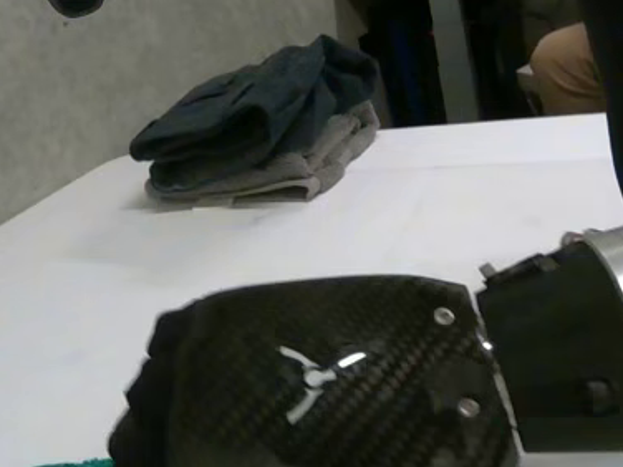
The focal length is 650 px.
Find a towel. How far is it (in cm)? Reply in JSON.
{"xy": [292, 176], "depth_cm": 64.5}
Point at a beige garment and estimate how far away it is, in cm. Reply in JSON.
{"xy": [562, 60], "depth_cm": 127.9}
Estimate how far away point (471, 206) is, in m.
0.56
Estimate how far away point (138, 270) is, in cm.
58.5
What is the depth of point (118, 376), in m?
0.44
